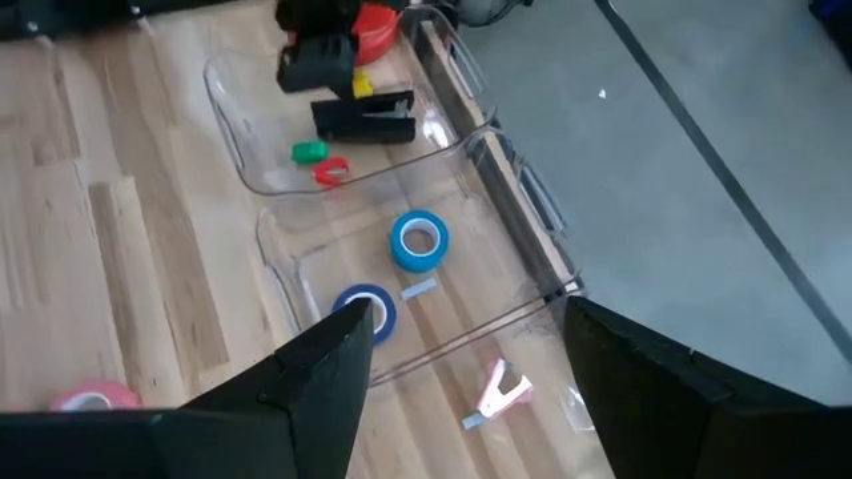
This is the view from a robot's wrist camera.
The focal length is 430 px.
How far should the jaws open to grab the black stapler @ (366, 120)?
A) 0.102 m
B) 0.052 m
B)
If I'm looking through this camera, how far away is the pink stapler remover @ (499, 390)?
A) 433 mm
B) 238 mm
A)
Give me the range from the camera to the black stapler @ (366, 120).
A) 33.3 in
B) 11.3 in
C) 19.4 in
C)
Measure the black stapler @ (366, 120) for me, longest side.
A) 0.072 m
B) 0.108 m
B)
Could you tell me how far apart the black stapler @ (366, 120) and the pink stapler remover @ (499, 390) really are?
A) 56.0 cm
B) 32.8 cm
B)
